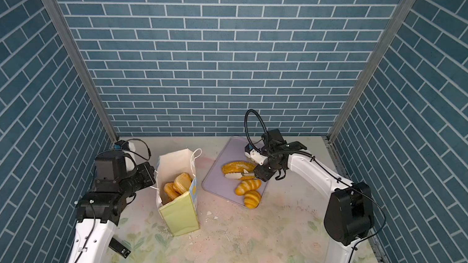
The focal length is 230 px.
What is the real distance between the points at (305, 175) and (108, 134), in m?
1.05
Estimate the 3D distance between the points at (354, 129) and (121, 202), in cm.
108.2
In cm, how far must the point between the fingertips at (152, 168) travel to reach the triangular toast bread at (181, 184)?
13.4
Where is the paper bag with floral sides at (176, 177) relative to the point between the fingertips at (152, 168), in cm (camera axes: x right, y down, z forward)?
5.6, 3.9, 11.3
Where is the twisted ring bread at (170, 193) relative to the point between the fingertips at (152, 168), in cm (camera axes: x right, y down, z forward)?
3.7, 9.5, 9.6
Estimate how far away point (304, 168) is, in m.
0.62
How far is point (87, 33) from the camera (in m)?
0.87
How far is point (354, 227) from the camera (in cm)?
51.7
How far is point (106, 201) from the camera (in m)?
0.48
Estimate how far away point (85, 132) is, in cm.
101.9
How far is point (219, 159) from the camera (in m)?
1.15
